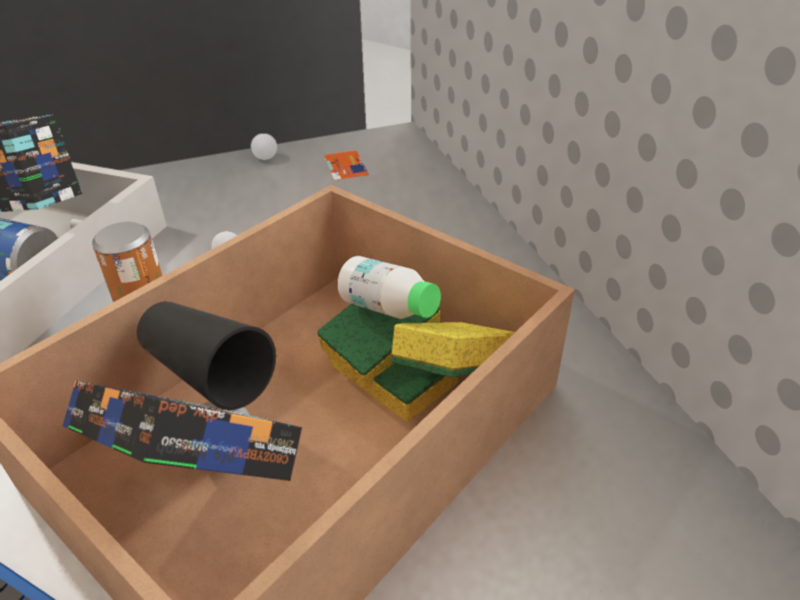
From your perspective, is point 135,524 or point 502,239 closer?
point 135,524

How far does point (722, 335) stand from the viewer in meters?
0.55

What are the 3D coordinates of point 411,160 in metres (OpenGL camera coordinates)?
(0.018, 0.219, -1.035)

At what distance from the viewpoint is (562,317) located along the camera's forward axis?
1.909 ft

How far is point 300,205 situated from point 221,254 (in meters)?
0.11

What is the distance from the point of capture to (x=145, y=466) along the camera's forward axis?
57.9 cm

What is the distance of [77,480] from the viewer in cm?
56.9

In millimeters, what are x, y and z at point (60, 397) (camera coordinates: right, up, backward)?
(-287, -82, -558)

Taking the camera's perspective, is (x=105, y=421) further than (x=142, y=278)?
No

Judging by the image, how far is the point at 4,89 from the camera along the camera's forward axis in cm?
121.7

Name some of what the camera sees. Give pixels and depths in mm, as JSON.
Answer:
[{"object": "bottle", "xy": [387, 288], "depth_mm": 577}, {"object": "ball", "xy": [264, 146], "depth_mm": 1016}]

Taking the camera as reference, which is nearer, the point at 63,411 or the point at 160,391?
the point at 63,411

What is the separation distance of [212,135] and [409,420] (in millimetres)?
1000

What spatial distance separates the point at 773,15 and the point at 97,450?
633 mm

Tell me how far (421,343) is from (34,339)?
444 mm

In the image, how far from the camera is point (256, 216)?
910 millimetres

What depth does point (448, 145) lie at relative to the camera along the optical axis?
1.02 metres

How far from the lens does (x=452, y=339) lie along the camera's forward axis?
21.15 inches
